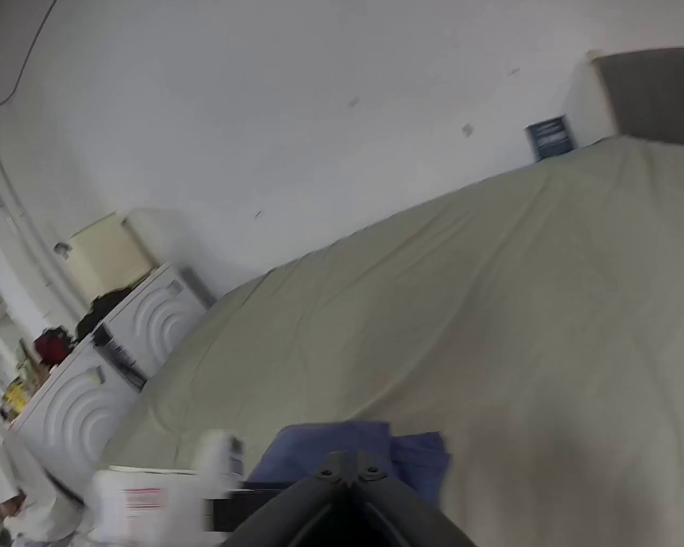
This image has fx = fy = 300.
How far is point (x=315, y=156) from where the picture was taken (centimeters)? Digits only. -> 121.1
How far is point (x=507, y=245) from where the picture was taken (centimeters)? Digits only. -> 53.4
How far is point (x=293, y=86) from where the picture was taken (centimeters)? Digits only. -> 108.3
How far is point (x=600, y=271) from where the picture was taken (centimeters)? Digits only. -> 34.6
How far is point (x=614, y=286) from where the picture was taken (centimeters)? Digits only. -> 31.0
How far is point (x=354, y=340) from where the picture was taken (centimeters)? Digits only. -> 53.3
